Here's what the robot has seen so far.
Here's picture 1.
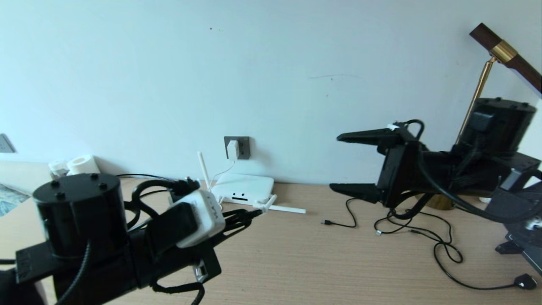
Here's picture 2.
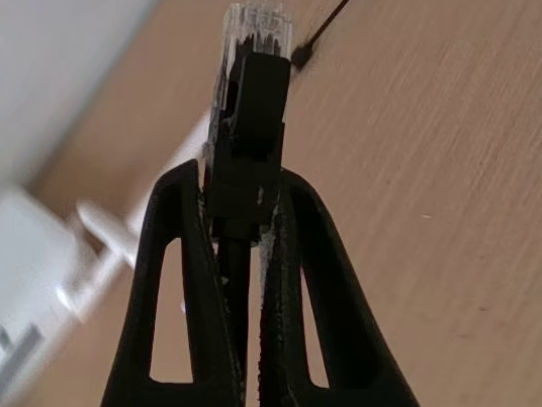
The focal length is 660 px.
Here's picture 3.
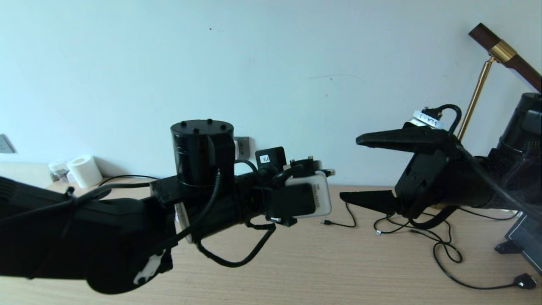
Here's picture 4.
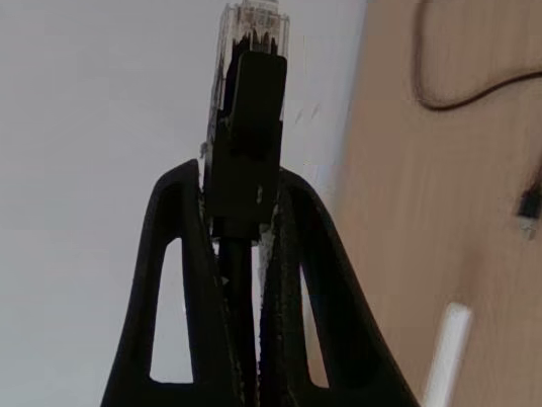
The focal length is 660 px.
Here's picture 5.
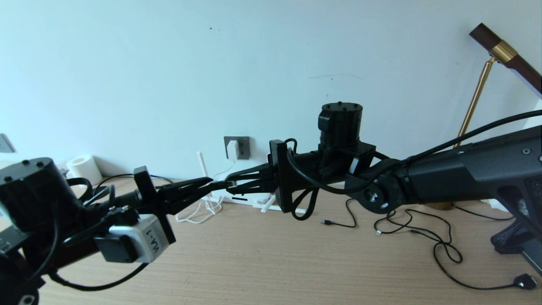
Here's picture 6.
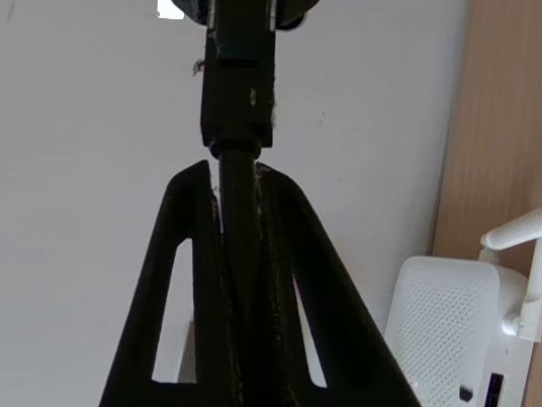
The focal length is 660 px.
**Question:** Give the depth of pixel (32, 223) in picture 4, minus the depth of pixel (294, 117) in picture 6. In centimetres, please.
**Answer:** -11.6

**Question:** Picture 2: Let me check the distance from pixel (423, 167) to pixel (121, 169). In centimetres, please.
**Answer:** 23.4

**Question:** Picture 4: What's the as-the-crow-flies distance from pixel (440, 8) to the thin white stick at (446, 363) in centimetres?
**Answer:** 27.9

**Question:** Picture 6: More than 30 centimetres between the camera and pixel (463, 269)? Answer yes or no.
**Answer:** Yes

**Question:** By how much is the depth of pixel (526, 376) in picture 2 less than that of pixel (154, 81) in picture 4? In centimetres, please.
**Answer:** 17.7

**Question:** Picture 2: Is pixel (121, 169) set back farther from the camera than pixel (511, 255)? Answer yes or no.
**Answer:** Yes

